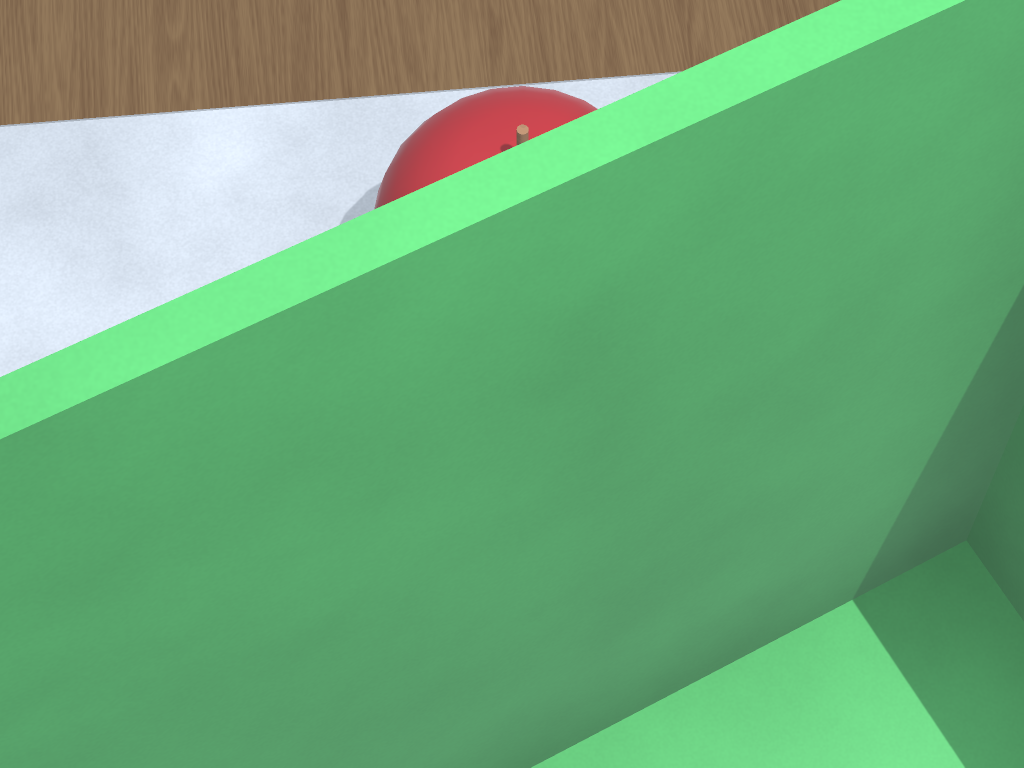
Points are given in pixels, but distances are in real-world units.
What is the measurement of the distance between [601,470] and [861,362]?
52 millimetres

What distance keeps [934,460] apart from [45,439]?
0.223 meters

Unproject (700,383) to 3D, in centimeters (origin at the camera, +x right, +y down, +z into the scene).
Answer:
(3.0, 0.0, 36.7)

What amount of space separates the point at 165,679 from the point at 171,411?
0.077 meters

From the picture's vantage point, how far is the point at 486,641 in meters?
0.411

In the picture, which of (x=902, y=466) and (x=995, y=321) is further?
(x=902, y=466)

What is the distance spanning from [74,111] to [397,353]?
1136 mm

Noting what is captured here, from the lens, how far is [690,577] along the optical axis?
0.438 metres

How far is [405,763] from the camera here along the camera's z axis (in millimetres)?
442

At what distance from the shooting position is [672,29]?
143.8 centimetres

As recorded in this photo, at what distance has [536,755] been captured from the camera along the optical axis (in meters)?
0.479

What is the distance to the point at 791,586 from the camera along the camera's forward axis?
474mm

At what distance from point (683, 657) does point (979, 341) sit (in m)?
0.101

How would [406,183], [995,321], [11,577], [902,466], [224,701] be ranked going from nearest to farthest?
1. [11,577]
2. [224,701]
3. [995,321]
4. [902,466]
5. [406,183]

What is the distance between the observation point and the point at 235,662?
363mm

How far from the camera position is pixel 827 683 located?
1.618ft

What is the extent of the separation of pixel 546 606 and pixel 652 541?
22mm

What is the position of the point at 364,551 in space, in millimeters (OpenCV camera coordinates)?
(-23, 26, 354)

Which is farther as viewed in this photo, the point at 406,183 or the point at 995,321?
the point at 406,183

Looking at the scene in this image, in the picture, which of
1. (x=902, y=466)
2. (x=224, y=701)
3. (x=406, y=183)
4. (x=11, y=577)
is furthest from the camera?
(x=406, y=183)

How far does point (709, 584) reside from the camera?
0.447 m

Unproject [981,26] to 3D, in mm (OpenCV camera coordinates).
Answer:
(64, -49, 317)
